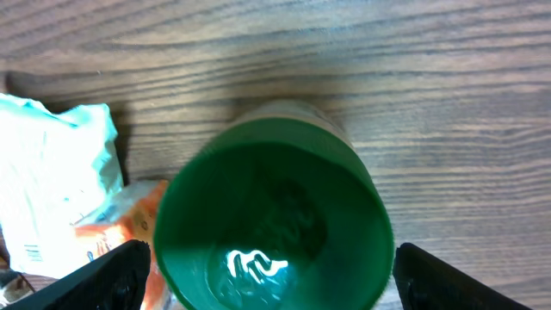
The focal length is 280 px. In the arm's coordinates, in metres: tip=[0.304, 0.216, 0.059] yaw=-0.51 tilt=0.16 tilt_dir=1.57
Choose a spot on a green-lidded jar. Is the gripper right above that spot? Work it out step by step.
Green-lidded jar: at (245, 222)
Going straight down, the gripper lands at: (282, 181)
Gap right in the image ≈ -0.006 m
Gap up in the image ≈ 0.022 m, after correcting for the viewing angle (in raw pixels, the point is below the landing spot)
Image right, in the arm's axes = (cos(yaw), sin(yaw)) = (cos(-0.51), sin(-0.51)) = (0.873, -0.488)
Image up, in the arm's axes = (-sin(yaw), cos(yaw)) = (0.488, 0.873)
Move = gap right × image right + gap up × image up = -0.006 × (0.873, -0.488) + 0.022 × (0.488, 0.873) = (0.005, 0.022) m
Target = tip + move = (0.304, 0.216) + (0.005, 0.022) = (0.309, 0.238) m
Distance to move = √(0.005² + 0.022²) = 0.023 m
Lined up (within 0.02 m)? 0.023 ≥ 0.02, so no
